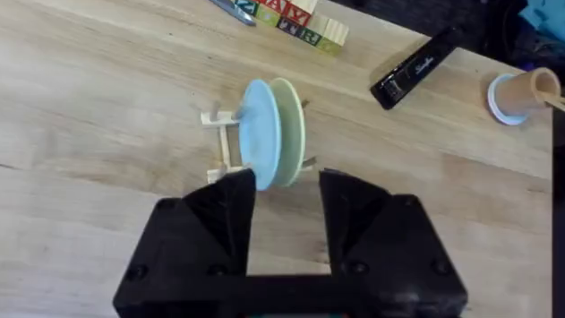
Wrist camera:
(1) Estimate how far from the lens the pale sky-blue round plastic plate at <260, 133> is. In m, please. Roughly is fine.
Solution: 0.34 m
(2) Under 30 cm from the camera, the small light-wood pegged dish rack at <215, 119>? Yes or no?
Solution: no
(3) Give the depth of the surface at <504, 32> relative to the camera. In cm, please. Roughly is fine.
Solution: 155 cm
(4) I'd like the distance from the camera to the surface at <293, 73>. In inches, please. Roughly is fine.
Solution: 17 in
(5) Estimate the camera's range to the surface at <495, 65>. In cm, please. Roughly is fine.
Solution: 53 cm
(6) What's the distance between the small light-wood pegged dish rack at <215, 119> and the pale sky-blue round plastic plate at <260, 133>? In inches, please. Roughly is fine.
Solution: 3 in
